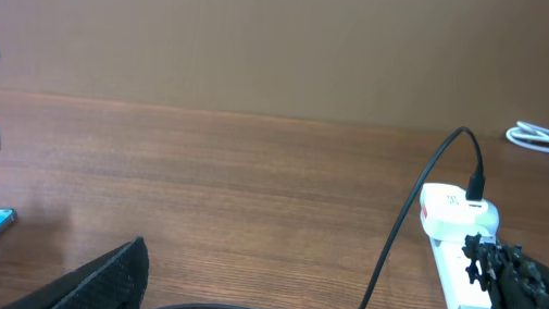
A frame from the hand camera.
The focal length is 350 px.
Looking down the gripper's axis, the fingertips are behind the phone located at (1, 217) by 203 millimeters.
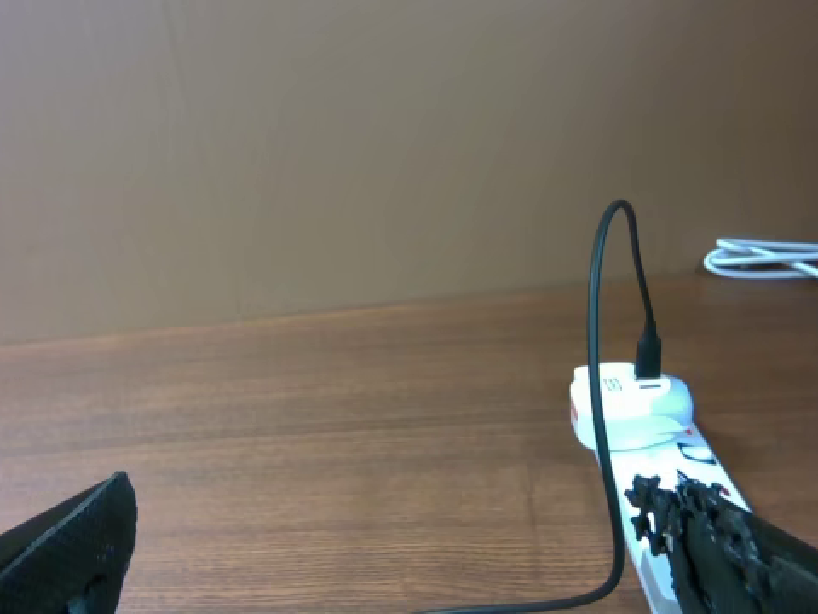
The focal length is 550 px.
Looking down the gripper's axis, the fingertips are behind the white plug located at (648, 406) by 201 millimeters.
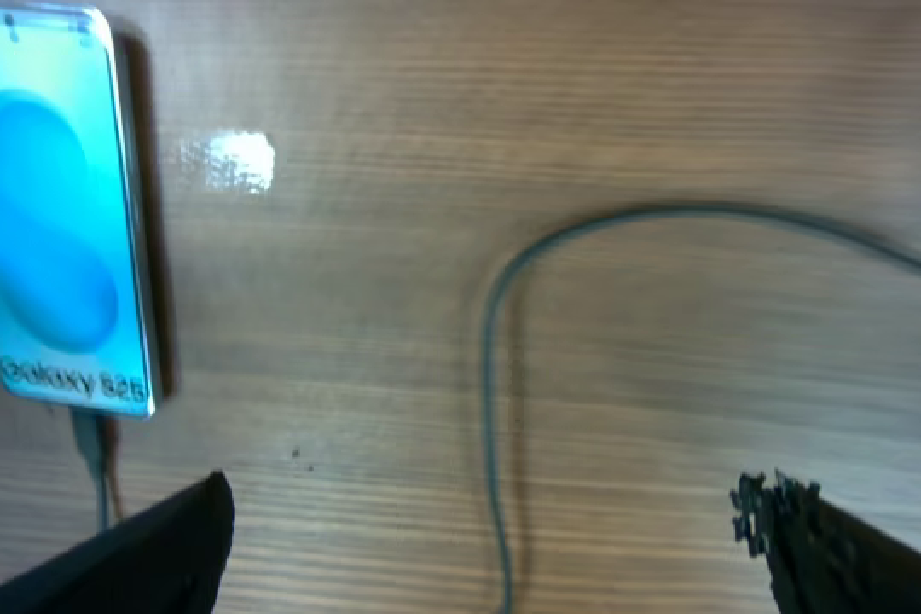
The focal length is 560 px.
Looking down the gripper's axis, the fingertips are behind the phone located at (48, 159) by 124 millimeters.
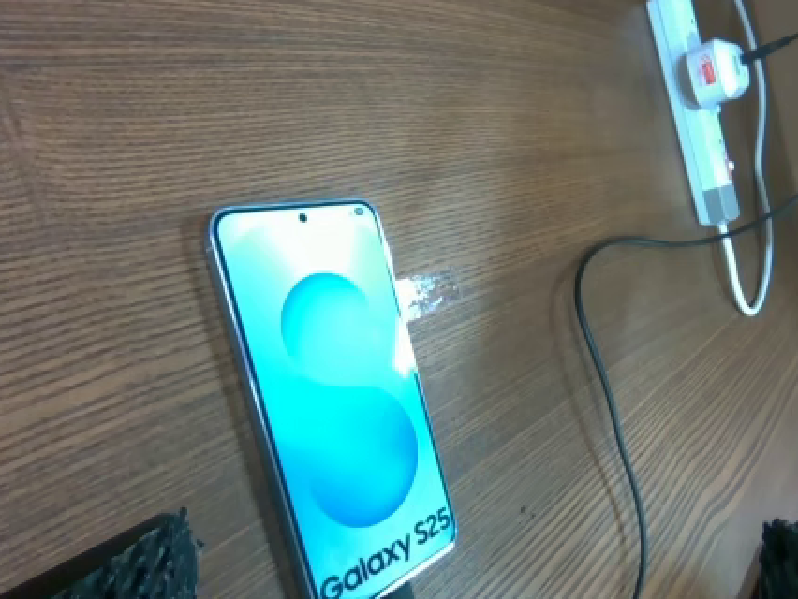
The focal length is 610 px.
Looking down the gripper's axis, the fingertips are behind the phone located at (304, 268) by 134 millimeters.
